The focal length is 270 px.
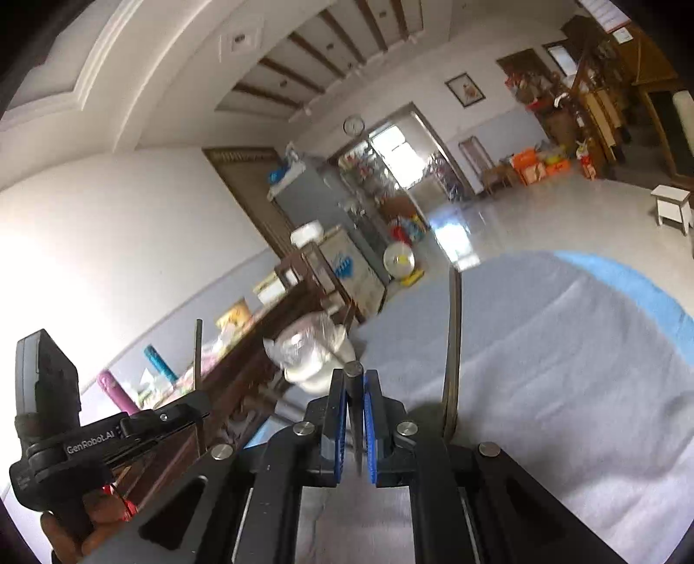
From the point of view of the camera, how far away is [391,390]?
458 mm

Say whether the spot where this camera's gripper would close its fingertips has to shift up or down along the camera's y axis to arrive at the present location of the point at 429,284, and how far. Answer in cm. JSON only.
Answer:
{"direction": "up", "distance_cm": 10.1}

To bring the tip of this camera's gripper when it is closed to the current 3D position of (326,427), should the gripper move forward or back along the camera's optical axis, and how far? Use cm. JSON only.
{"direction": "back", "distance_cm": 4.8}

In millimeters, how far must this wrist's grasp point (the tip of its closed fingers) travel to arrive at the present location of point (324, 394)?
495

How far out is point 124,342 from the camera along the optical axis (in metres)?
1.112

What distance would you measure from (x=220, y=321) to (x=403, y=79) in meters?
4.577

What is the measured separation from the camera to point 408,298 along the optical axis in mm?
769

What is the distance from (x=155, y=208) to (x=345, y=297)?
1.677 meters

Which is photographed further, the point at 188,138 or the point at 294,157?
the point at 294,157

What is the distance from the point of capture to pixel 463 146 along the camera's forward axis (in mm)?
3466

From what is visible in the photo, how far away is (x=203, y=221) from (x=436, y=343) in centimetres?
223.2

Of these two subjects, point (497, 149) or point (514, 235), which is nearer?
point (514, 235)

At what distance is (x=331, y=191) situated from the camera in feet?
9.113

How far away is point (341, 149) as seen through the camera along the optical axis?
4.012 meters

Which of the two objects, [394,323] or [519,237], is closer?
[394,323]

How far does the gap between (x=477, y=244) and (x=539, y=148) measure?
2489mm

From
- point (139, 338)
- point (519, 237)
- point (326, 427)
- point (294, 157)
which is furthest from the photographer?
point (294, 157)

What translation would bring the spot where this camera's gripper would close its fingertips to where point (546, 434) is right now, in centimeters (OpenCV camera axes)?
(20.8, 10.1, 7.5)

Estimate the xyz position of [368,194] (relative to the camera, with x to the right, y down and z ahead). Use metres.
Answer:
(0.280, -1.871, 4.205)

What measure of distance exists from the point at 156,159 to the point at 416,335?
2.648m

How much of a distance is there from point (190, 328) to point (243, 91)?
7.974 feet

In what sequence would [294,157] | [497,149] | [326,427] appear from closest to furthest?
[326,427] < [294,157] < [497,149]

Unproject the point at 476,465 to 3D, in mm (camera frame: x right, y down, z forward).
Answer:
(38, 48, 64)

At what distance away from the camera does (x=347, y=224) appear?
285.6cm

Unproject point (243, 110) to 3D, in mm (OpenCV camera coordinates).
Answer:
(-1257, -2294, 2319)

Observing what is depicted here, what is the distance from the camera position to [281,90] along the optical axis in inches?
95.12

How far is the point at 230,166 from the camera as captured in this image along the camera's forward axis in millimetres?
2541
